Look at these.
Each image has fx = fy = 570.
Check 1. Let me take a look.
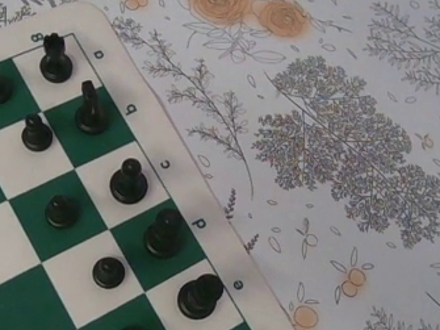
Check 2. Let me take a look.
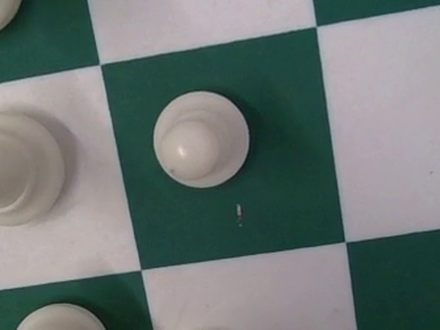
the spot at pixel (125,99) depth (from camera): 0.099 metres
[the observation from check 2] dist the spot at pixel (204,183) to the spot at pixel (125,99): 0.020 metres
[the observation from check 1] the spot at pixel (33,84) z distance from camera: 0.308 metres
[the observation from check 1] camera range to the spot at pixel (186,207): 0.298 metres
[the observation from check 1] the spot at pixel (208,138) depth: 0.317 metres
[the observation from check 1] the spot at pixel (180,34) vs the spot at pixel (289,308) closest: the spot at pixel (289,308)
